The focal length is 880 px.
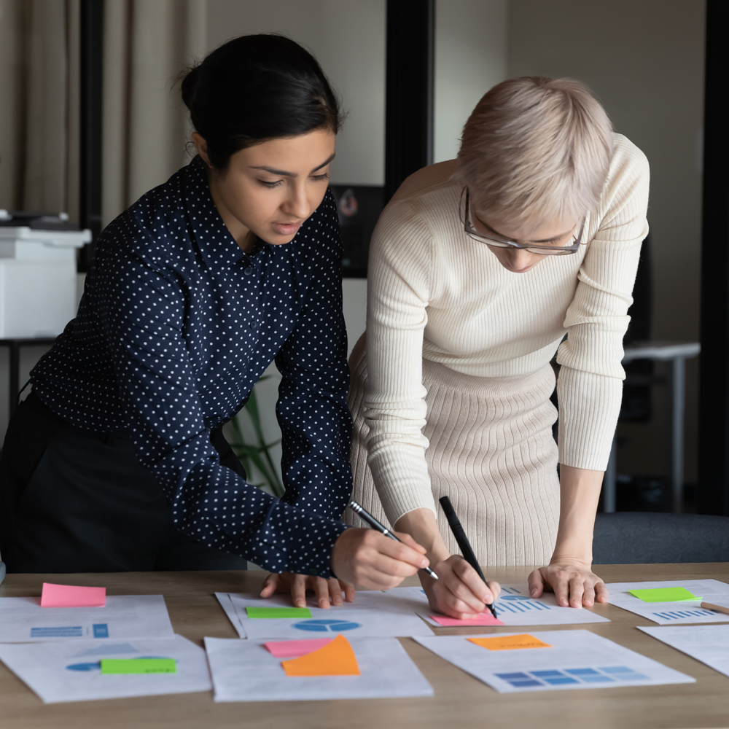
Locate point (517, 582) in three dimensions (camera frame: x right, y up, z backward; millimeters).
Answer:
(233, -330, -1327)

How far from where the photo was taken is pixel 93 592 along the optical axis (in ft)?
3.85

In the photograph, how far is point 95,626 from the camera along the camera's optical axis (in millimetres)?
1048

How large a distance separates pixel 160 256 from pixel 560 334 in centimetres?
70

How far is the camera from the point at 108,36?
10.2 ft

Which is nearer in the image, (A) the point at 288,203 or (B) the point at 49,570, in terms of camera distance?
(A) the point at 288,203

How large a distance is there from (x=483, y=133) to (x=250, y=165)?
0.31 metres

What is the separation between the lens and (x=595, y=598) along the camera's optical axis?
1.24 meters

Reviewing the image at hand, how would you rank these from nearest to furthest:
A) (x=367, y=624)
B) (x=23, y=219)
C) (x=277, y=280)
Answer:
(x=367, y=624) < (x=277, y=280) < (x=23, y=219)

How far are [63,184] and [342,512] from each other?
2365mm

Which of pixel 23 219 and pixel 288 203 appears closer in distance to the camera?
pixel 288 203

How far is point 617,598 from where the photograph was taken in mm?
1242

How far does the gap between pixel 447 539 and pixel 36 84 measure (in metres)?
2.51

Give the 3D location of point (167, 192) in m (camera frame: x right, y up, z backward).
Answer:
(-0.28, 0.25, -1.25)

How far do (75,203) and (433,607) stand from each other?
102 inches

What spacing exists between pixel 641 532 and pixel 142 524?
953 millimetres

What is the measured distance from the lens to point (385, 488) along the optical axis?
1353 mm

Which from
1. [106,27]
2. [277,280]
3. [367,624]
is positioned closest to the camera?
[367,624]

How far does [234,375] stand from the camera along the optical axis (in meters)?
1.33

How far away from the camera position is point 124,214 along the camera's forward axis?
1.25 m

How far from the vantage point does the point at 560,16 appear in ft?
9.53

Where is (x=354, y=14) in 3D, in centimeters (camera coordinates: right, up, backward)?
(-4, 129, -322)

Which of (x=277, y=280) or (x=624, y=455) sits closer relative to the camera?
(x=277, y=280)
